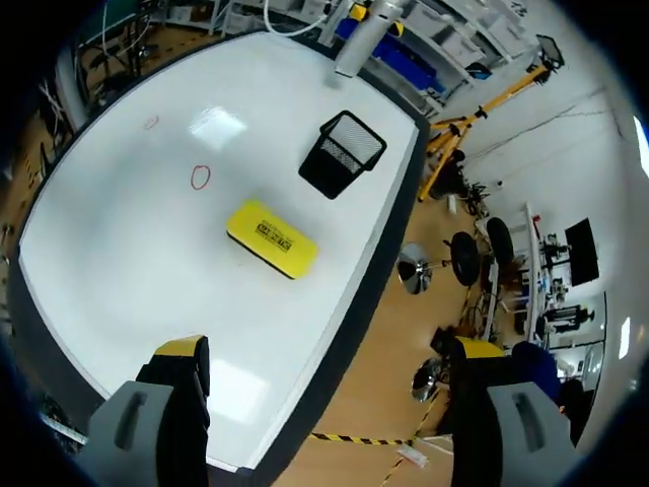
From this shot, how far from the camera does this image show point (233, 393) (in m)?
0.200

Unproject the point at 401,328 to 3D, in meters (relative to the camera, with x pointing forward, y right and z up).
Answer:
(1.308, 0.476, -0.533)

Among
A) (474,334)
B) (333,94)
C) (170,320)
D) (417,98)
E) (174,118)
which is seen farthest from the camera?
(417,98)

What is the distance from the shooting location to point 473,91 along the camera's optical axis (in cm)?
122.3

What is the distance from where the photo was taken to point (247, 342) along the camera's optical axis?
0.741 ft

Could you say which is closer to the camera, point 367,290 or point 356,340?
point 356,340

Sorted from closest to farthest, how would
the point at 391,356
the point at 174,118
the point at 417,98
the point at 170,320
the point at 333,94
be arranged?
1. the point at 170,320
2. the point at 174,118
3. the point at 333,94
4. the point at 391,356
5. the point at 417,98

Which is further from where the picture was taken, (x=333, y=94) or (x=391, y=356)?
(x=391, y=356)

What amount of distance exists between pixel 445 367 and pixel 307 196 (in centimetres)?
184.7

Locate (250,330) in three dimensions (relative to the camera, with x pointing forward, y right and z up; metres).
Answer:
(0.231, -0.095, -0.098)

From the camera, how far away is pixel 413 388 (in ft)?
4.098

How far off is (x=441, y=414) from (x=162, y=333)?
2223mm

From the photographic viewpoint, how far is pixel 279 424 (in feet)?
0.691

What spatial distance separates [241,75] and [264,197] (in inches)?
11.99

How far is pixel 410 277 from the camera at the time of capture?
1408 mm

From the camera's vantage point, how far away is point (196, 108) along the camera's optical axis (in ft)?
0.828

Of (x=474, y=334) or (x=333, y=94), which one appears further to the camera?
(x=474, y=334)

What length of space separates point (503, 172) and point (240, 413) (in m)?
2.963

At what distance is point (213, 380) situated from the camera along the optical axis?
194 mm

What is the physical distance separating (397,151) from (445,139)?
145.1 centimetres

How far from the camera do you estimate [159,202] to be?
0.209 m

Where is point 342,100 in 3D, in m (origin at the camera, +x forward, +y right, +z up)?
(0.403, 0.028, 0.336)
